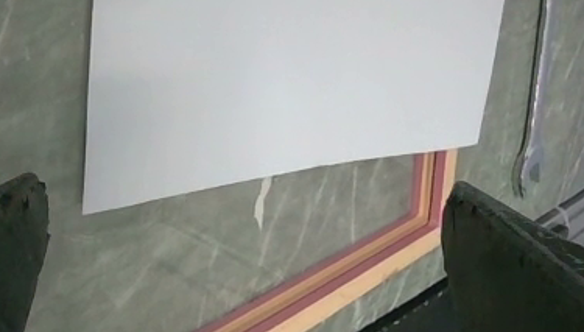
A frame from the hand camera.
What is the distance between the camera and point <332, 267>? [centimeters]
40.1 cm.
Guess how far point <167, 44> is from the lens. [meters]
0.273 m.
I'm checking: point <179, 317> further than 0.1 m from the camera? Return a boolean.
True
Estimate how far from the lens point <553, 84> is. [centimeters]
61.4 cm.
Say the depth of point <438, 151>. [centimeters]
45.1 cm.
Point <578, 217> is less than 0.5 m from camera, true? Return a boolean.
False
